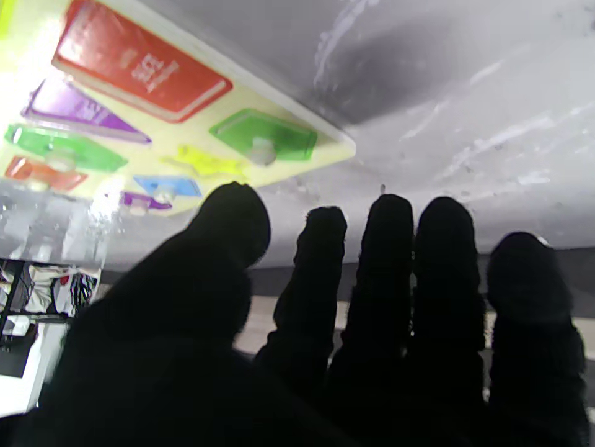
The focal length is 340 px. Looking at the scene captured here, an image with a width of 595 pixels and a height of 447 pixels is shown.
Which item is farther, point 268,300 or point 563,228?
point 268,300

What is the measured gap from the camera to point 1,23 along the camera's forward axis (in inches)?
4.36

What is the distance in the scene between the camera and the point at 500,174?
0.19m

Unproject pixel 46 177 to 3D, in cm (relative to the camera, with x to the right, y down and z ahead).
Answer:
(-16.7, -3.1, 24.4)

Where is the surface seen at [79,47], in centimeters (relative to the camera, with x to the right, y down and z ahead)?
(-7.1, -5.8, 11.8)

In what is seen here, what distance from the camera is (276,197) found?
265 mm

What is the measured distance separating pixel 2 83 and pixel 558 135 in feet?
0.77

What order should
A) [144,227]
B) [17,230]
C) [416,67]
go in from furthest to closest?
1. [17,230]
2. [144,227]
3. [416,67]

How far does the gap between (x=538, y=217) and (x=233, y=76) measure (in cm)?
26.5

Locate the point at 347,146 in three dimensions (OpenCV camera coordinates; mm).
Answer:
(25, -38, 164)

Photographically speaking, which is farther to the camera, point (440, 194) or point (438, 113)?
point (440, 194)

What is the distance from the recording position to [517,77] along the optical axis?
0.11 m

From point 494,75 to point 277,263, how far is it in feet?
1.75

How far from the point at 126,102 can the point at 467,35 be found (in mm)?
133

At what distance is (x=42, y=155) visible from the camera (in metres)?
0.21

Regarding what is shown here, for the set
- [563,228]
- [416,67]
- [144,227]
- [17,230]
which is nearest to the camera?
[416,67]

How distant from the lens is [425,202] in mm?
243

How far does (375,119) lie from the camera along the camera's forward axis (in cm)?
14.7

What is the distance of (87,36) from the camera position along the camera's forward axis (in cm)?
11.3

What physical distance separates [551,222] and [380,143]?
20.7 cm

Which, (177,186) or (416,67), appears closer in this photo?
(416,67)

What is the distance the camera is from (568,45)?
0.10m

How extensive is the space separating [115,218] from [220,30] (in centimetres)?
30.1
